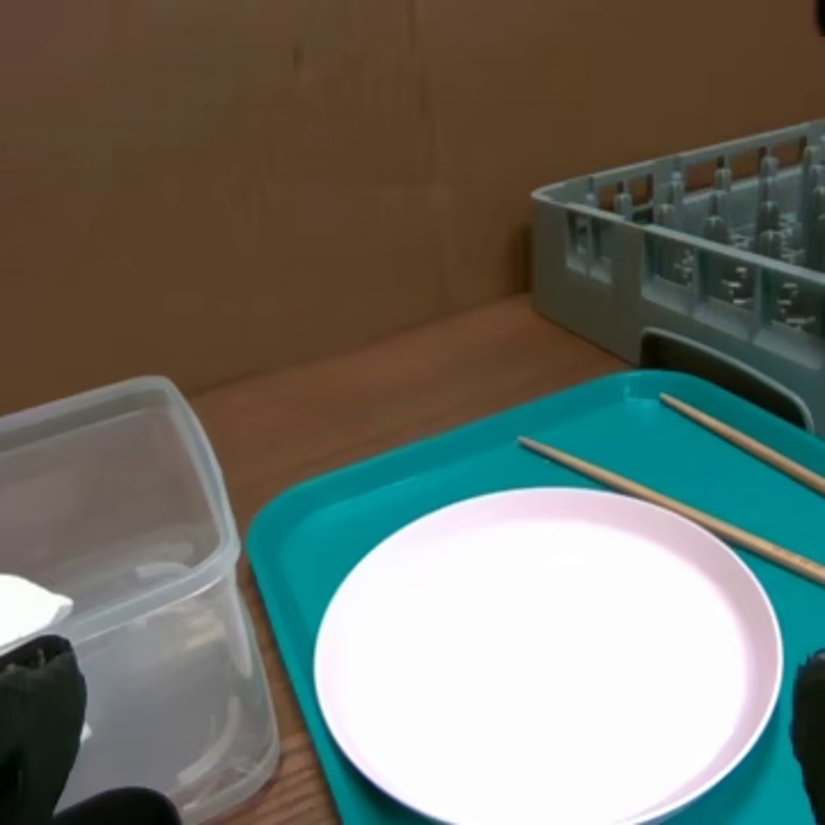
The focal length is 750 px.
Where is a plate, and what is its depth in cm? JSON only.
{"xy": [548, 654], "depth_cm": 31.4}
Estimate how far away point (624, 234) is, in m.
0.522
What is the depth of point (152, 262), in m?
0.554
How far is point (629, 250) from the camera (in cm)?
52.1
